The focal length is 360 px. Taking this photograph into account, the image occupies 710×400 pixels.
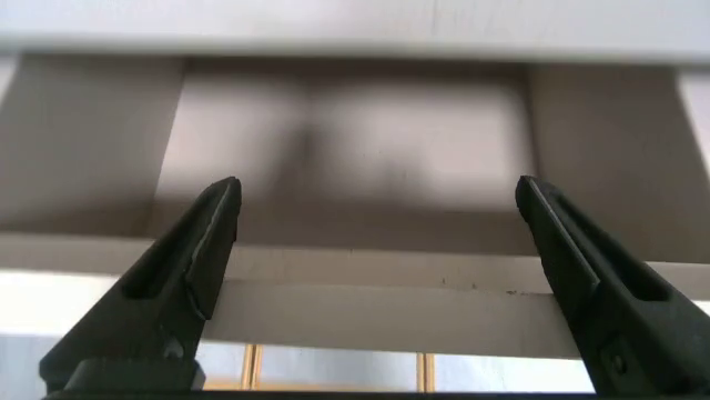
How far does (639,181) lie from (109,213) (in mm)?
330

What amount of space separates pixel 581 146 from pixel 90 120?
323mm

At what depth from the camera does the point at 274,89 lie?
0.336 metres

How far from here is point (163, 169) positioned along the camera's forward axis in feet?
1.004

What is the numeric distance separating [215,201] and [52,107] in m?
0.167

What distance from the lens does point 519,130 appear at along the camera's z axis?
0.313 meters

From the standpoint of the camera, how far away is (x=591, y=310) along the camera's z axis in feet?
0.296

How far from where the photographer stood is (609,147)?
0.718ft

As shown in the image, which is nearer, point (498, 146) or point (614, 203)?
point (614, 203)

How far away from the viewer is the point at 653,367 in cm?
7.0

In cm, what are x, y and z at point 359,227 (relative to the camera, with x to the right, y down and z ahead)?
(0.5, 2.2, 28.7)

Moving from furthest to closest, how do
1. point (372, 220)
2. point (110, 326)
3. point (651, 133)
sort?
1. point (372, 220)
2. point (651, 133)
3. point (110, 326)

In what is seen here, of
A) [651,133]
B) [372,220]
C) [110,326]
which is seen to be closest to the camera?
[110,326]

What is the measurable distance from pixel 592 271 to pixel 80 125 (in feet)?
0.886

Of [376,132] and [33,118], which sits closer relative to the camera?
[33,118]

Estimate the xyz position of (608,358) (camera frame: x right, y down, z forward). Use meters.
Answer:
(0.059, 0.037, 0.083)

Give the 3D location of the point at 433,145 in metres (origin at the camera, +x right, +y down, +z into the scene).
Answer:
(0.069, -0.046, 0.312)

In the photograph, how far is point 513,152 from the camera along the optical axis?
0.308 meters

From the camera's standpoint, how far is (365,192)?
29.9 cm

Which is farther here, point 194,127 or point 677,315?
point 194,127

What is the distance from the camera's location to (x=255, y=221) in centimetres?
29.0

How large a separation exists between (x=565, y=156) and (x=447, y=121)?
9.8cm

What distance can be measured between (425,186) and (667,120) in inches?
6.20
